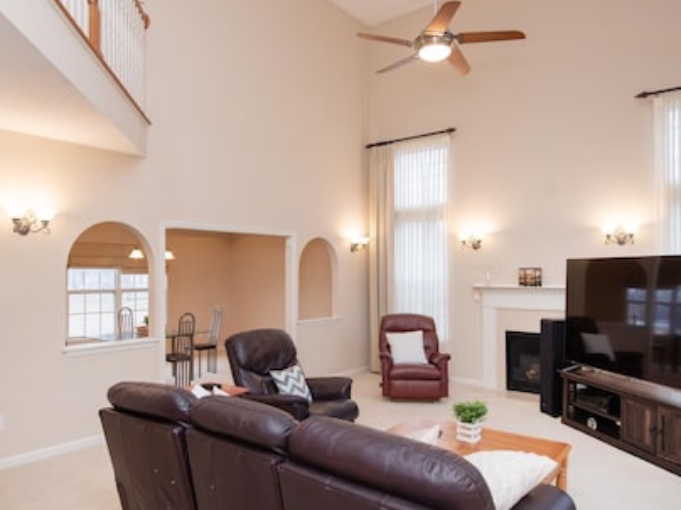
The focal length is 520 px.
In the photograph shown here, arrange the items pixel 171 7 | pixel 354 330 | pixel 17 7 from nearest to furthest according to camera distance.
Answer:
pixel 17 7, pixel 171 7, pixel 354 330

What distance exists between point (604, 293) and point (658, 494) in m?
1.89

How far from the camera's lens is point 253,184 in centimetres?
630

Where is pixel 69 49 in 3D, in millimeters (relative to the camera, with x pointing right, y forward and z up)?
(-1593, 2965, 1206)

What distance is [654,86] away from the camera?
5.85 m

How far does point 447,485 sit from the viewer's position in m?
1.53

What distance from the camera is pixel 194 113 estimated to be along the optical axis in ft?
18.4

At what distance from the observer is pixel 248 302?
32.2 feet

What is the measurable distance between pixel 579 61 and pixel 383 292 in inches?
153

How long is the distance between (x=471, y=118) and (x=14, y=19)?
593cm

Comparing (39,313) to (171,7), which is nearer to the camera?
(39,313)

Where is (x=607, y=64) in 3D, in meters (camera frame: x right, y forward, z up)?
(3.06, 6.18, 2.18)

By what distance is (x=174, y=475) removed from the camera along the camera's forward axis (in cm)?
237

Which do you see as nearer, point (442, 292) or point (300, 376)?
point (300, 376)

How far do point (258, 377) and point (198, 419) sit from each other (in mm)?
2330

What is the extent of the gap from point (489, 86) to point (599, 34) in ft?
4.39

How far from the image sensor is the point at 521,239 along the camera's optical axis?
675 centimetres

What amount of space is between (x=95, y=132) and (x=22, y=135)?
27.5 inches

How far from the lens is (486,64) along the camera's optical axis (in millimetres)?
7075

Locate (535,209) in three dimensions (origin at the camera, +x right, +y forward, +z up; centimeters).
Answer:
(243, 666, 56)

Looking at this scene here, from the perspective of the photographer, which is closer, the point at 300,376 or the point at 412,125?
the point at 300,376

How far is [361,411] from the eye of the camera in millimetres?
5765

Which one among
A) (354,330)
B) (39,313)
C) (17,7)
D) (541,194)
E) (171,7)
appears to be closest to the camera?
(17,7)
